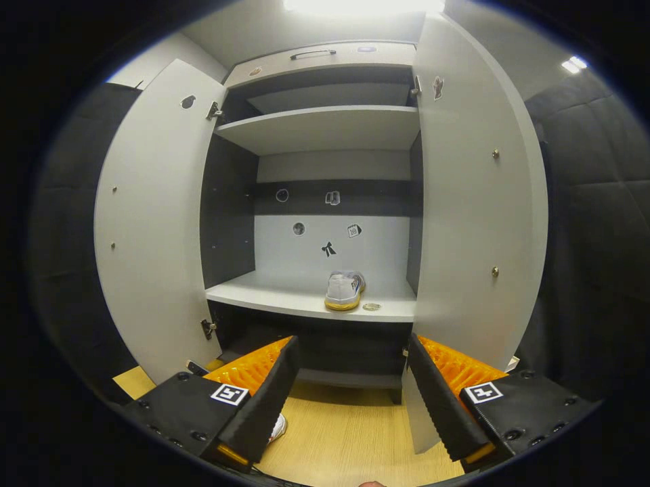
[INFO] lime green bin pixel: No lime green bin visible
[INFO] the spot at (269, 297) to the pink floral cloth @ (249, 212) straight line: Not in frame
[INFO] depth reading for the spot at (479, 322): 135mm
